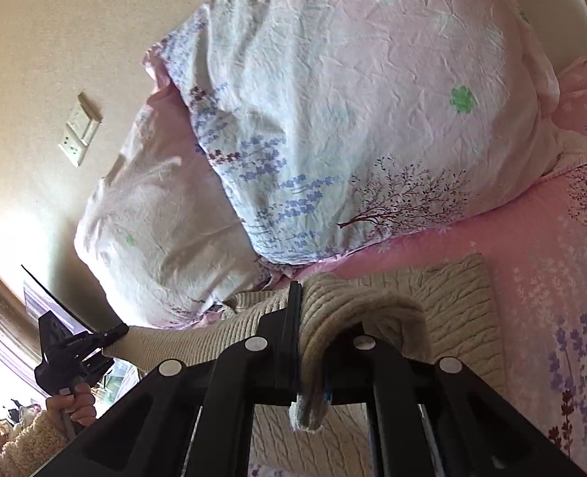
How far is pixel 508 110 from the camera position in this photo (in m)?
0.172

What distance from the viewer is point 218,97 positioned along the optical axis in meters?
0.300

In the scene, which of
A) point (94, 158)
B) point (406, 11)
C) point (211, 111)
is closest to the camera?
point (406, 11)

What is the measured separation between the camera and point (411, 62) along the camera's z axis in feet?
0.594

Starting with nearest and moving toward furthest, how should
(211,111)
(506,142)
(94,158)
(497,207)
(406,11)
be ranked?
(406,11)
(506,142)
(497,207)
(211,111)
(94,158)

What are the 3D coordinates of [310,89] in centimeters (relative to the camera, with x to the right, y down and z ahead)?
(1.4, -13.8, 23.2)

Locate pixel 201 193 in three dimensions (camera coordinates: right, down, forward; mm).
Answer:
(-129, -61, 370)

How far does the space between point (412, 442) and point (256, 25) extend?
33.0 centimetres

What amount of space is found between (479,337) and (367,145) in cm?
18.7

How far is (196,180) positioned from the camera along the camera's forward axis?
36.3 cm

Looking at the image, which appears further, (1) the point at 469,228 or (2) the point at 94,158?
(2) the point at 94,158

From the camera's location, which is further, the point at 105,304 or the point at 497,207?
the point at 105,304

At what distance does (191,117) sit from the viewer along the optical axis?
319 mm

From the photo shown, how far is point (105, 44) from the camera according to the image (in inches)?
12.73

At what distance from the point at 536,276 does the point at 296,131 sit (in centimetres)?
26.2

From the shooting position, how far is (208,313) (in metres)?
0.505

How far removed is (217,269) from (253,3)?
1.177 ft

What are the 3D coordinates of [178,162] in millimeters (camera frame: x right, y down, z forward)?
(-161, -102, 355)

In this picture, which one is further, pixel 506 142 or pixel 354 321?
pixel 506 142

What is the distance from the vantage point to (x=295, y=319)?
0.098 metres

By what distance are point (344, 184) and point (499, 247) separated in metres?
0.167

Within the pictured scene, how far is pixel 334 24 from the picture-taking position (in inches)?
7.63

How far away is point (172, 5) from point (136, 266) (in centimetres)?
43.0
